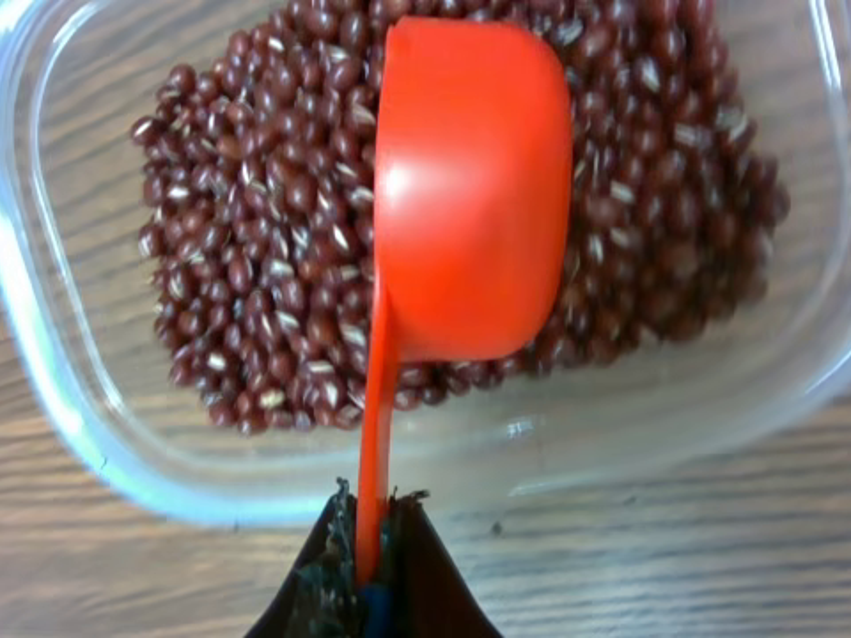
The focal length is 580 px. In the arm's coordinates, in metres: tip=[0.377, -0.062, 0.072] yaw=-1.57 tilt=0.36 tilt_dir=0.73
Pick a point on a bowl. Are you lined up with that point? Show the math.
Bowl: at (837, 59)
Going straight down, the gripper lands at: (453, 393)
Error right in the image ≈ 0.089 m
Error up in the image ≈ 0.088 m
Image right, in the arm's axes = (cos(yaw), sin(yaw)) = (cos(-1.57), sin(-1.57)) = (0.001, -1.000)
Image up, in the arm's axes = (-sin(yaw), cos(yaw)) = (1.000, 0.001)
Move = error right · image right + error up · image up = 0.089 · (0.001, -1.000) + 0.088 · (1.000, 0.001) = (0.088, -0.089) m
Target = tip + move = (0.377, -0.062) + (0.088, -0.089) = (0.465, -0.151) m
Length of the move = √(0.088² + (-0.089)²) = 0.125 m
Lined up (within 0.02 m)? 0.125 ≥ 0.02, so no
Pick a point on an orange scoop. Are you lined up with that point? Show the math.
Orange scoop: at (451, 144)
Going straight down, the gripper lands at: (453, 393)
Error right in the image ≈ 0.008 m
Error up in the image ≈ 0.061 m
Image right, in the arm's axes = (cos(yaw), sin(yaw)) = (cos(-1.57), sin(-1.57)) = (0.001, -1.000)
Image up, in the arm's axes = (-sin(yaw), cos(yaw)) = (1.000, 0.001)
Move = error right · image right + error up · image up = 0.008 · (0.001, -1.000) + 0.061 · (1.000, 0.001) = (0.061, -0.008) m
Target = tip + move = (0.377, -0.062) + (0.061, -0.008) = (0.438, -0.070) m
Length of the move = √(0.061² + (-0.008)²) = 0.062 m
Lined up (within 0.02 m)? 0.062 ≥ 0.02, so no
